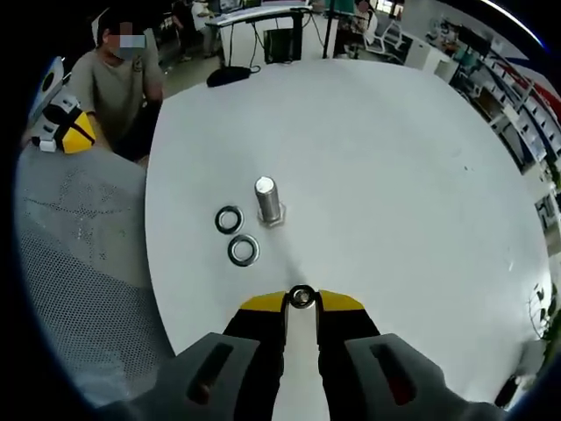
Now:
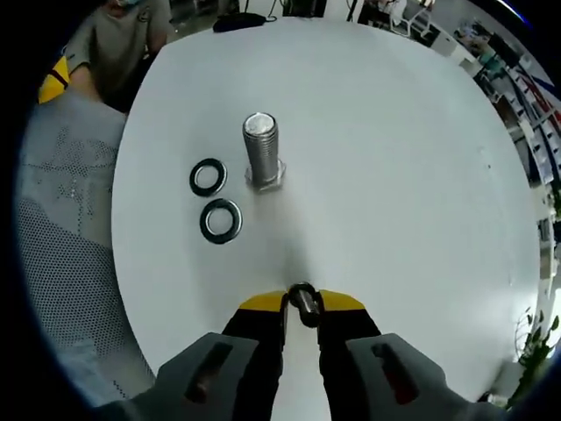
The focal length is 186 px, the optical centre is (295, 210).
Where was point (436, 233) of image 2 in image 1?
[413, 238]
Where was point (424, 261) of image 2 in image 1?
[405, 262]
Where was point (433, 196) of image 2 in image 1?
[407, 208]
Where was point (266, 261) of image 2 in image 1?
[280, 275]
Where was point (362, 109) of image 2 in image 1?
[340, 149]
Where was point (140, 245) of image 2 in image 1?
[179, 274]
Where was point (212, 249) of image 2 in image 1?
[239, 271]
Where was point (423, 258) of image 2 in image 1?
[404, 259]
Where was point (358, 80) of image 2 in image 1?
[335, 121]
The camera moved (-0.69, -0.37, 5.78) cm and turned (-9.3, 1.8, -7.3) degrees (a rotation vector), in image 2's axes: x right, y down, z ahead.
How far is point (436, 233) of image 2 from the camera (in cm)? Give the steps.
Match in image 1: (413, 238)
Lens distortion: too large to triangulate
Depth by eye: about 15.4 cm
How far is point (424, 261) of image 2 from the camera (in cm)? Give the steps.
Match in image 1: (405, 262)
Lens distortion: too large to triangulate
Depth by eye: about 14.5 cm
